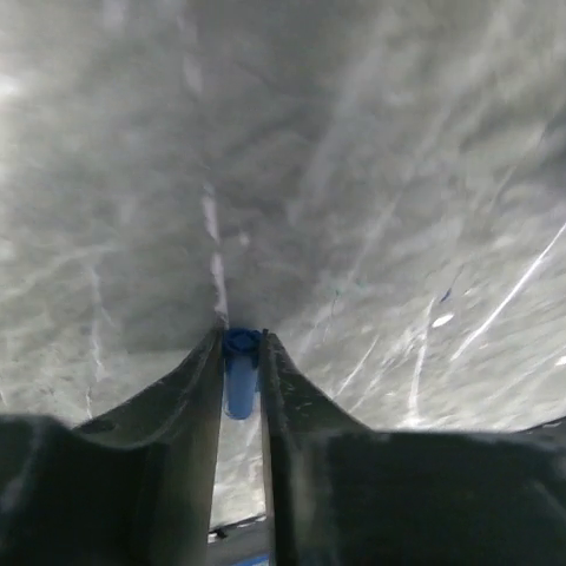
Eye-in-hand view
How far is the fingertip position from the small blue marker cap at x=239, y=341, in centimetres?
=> 0.3 cm
